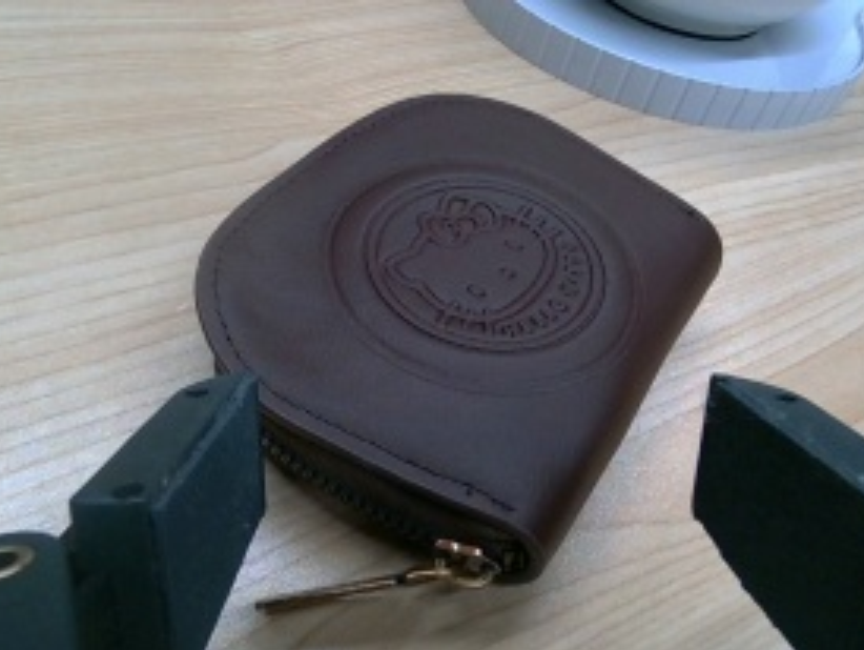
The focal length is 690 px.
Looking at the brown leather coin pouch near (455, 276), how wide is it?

roughly 0.087 meters

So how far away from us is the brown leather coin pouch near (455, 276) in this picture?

roughly 0.136 meters

